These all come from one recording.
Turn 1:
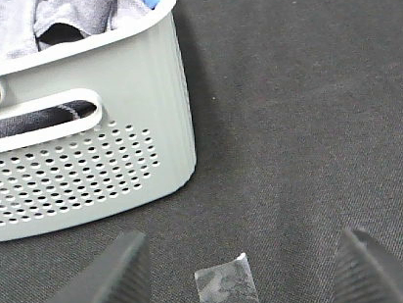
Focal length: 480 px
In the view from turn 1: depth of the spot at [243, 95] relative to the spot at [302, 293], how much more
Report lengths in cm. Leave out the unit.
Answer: 14.8
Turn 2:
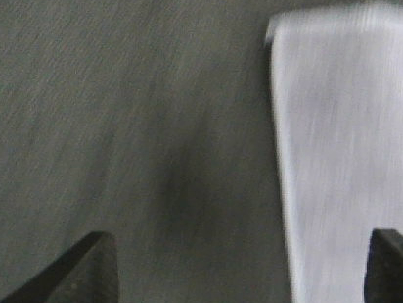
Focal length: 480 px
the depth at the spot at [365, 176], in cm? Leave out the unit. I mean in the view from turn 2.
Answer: 20.1
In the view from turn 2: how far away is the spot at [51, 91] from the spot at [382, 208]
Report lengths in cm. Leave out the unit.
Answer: 14.9
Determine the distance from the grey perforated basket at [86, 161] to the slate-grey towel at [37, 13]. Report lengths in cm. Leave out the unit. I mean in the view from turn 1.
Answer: 21.3
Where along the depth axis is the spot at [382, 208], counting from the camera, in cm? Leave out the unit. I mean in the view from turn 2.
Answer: 20.0
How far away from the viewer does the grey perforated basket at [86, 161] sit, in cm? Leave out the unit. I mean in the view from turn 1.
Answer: 37.4
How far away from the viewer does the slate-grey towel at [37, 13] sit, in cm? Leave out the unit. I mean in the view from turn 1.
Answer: 50.6
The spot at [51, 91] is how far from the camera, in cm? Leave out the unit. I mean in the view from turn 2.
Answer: 21.1
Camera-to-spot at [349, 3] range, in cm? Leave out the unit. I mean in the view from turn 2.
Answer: 20.6
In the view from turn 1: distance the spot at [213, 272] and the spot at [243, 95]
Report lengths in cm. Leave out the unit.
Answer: 20.6
